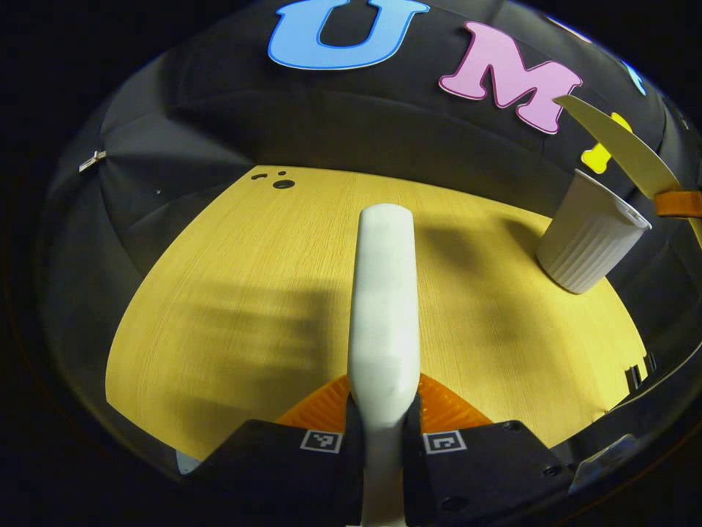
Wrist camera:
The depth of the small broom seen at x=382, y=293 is 12 centimetres.
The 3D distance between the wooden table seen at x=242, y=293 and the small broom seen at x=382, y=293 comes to 22 centimetres.
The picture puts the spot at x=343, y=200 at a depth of 46 centimetres.
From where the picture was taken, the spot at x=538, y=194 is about 49 centimetres away.
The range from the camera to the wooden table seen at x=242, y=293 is 28 centimetres.
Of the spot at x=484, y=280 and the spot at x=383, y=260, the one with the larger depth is the spot at x=484, y=280.
